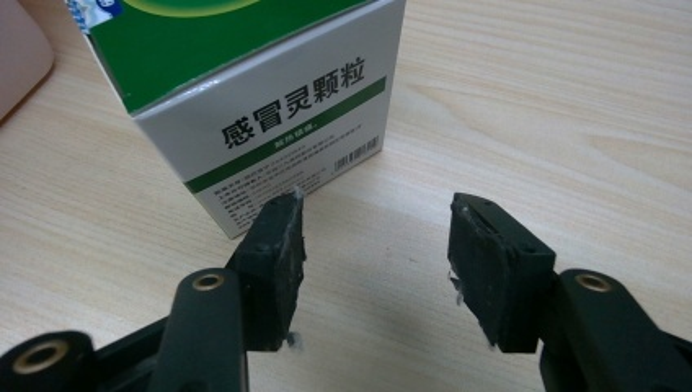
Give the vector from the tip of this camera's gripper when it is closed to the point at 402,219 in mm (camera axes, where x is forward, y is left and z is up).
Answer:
(33, -15, -1)

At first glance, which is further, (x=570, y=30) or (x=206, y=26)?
(x=570, y=30)

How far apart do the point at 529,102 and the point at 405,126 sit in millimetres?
65

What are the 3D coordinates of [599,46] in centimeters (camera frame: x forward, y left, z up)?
(19.4, -14.1, 8.3)

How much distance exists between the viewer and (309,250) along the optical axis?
0.14 meters

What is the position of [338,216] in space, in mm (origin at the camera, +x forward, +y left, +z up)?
(146, 2, -8)

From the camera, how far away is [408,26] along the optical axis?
0.655 feet

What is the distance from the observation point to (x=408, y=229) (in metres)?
0.14

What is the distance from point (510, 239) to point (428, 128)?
0.10 m

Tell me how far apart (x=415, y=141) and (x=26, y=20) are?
19.7 cm

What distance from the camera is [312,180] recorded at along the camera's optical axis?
0.14 m

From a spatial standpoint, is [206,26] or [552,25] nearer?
[206,26]

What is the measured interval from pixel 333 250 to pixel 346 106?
56 millimetres

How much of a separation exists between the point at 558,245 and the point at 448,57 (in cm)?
10.9

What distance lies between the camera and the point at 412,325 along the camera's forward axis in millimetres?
127

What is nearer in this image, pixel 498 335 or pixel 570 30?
pixel 498 335

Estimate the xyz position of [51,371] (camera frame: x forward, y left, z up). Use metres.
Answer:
(0.049, 0.040, -0.024)

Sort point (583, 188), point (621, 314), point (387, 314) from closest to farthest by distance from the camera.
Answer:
point (621, 314) < point (387, 314) < point (583, 188)

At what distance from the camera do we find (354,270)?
13.6 cm

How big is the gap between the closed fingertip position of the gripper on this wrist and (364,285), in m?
0.03

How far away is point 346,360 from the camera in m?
0.12

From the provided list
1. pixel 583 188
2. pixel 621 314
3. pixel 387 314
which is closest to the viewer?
pixel 621 314

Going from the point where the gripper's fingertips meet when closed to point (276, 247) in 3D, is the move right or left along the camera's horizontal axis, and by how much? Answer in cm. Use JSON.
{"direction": "left", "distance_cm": 2.3}

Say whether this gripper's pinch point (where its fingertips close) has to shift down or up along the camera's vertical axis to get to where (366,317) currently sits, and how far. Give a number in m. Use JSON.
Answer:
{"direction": "down", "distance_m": 0.036}

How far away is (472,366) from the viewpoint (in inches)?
4.76

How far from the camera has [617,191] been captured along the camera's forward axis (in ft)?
0.50

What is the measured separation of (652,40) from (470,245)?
20.5 centimetres
